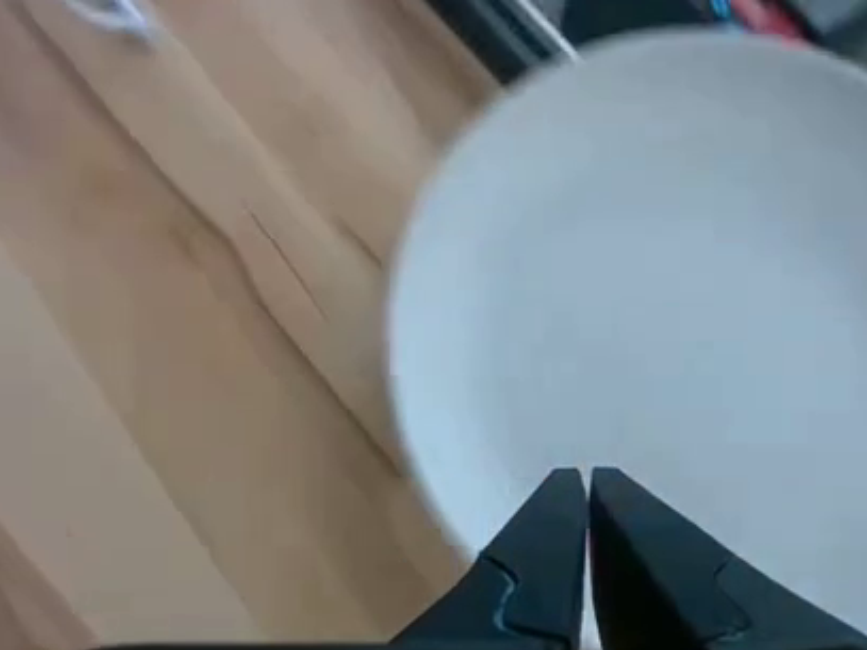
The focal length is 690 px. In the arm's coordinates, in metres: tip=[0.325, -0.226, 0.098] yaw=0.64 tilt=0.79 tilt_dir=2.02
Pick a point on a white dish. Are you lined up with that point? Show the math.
White dish: pixel (757, 278)
Spot straight below the gripper: (506, 580)
Gap right in the picture ≈ 0.081 m
Gap up in the picture ≈ 0.098 m
Picture right, in the arm's axes = (cos(yaw), sin(yaw)) = (cos(0.64), sin(0.64)) = (0.802, 0.597)
Picture up, in the arm's axes = (-sin(yaw), cos(yaw)) = (-0.597, 0.802)
Move = gap right * picture right + gap up * picture up = 0.081 * (0.802, 0.597) + 0.098 * (-0.597, 0.802) = (0.006, 0.127) m
Target = tip + move = (0.325, -0.226) + (0.006, 0.127) = (0.331, -0.099) m
Length of the move = sqrt(0.006^2 + 0.127^2) = 0.127 m
Lined up (within 0.02 m)? 0.127 >= 0.02, so no
